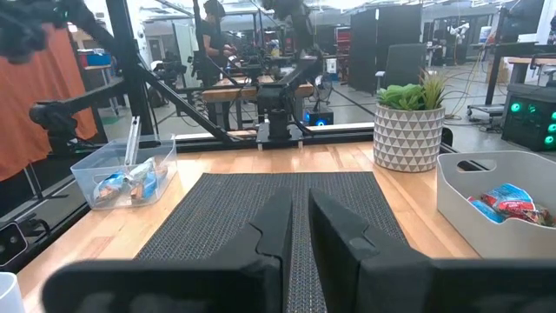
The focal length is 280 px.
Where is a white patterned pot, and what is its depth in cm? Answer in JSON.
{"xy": [408, 129], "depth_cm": 53.0}
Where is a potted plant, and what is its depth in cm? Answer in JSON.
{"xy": [410, 109], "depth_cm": 53.7}
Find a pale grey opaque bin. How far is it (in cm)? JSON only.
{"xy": [514, 238], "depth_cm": 27.7}
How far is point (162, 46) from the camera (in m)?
3.27
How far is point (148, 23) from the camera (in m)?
3.20
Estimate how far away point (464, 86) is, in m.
4.15
